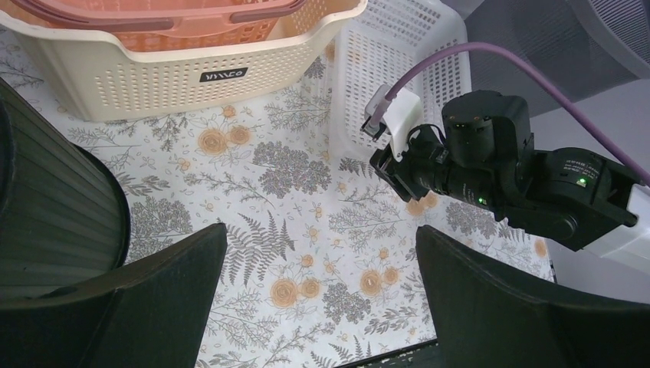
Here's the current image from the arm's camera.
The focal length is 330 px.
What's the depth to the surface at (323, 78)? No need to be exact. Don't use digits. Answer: fifty-eight centimetres
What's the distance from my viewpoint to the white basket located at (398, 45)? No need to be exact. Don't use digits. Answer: sixty-nine centimetres
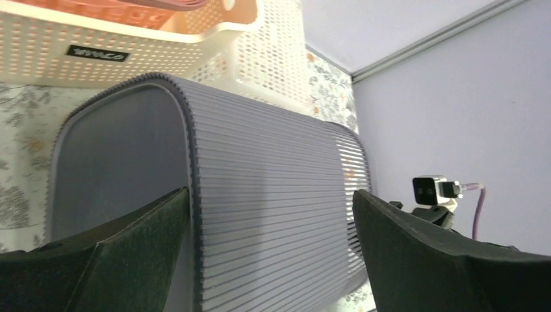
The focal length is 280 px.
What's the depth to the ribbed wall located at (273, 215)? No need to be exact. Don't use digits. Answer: nineteen centimetres
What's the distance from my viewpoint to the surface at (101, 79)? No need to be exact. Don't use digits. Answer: thirty-five centimetres
